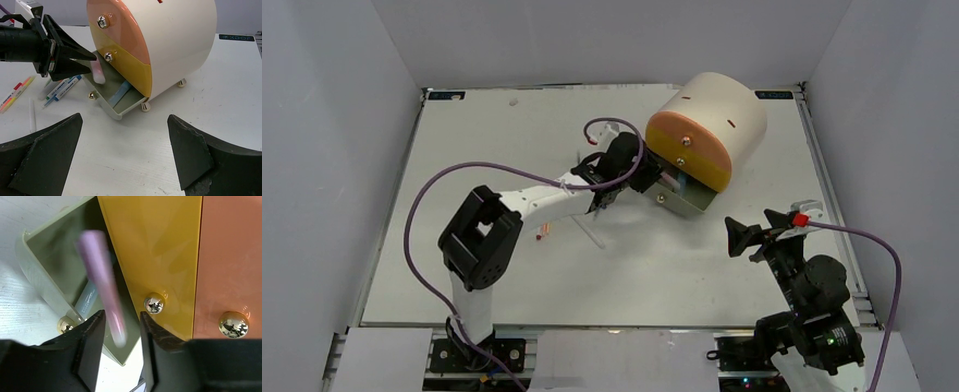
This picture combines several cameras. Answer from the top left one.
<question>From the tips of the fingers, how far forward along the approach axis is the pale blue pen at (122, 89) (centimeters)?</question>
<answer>Roughly 19.1 cm</answer>
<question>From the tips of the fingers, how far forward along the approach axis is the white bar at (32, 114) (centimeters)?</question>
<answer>Roughly 16.1 cm</answer>
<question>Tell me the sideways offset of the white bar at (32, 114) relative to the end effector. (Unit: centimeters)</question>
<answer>Left 26.5 cm</answer>
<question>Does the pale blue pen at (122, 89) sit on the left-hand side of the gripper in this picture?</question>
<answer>Yes</answer>
